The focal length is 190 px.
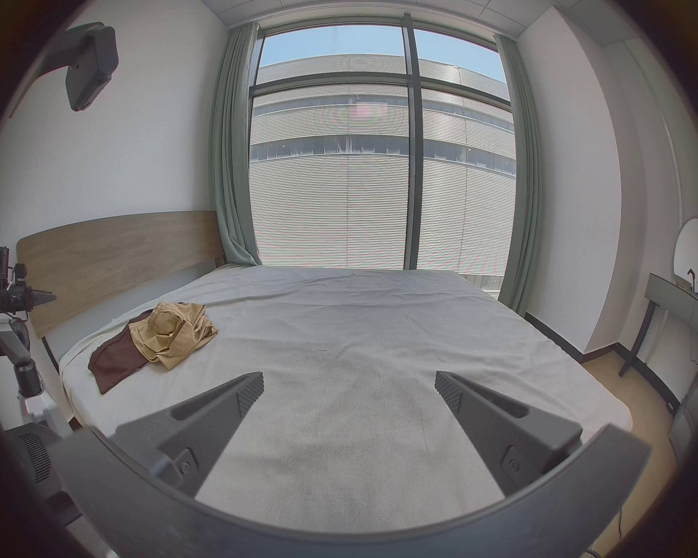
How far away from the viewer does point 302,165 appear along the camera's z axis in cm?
135.3

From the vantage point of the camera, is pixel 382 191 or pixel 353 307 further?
pixel 382 191

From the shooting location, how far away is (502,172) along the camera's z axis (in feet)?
3.910

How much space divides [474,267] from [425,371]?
1391 millimetres

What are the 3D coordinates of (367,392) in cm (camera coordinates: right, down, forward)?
(4.2, 25.4, 38.6)

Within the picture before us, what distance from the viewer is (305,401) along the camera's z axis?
14.17 inches

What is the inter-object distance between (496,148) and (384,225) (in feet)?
4.043

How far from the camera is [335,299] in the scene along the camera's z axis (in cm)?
88.3

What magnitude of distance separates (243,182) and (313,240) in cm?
74.6

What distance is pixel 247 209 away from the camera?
1.342 meters

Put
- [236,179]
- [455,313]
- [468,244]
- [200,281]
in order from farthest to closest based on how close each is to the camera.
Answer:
[468,244]
[236,179]
[200,281]
[455,313]

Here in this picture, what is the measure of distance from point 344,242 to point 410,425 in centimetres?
136.4

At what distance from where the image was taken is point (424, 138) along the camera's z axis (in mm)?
1199

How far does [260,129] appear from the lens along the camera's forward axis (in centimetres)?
126.2

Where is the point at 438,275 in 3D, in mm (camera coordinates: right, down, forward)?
(661, -30, 1317)

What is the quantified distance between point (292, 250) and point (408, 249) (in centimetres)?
94.6

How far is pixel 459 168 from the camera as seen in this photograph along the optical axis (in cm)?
123.9

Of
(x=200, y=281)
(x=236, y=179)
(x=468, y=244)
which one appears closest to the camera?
(x=200, y=281)

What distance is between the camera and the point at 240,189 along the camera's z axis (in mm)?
1277

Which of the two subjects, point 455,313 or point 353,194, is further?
point 353,194

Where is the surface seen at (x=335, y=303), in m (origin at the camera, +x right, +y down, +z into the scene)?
(-0.058, 0.109, 0.841)

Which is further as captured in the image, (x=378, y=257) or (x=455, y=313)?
(x=378, y=257)

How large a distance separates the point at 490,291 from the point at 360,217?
1.358 metres
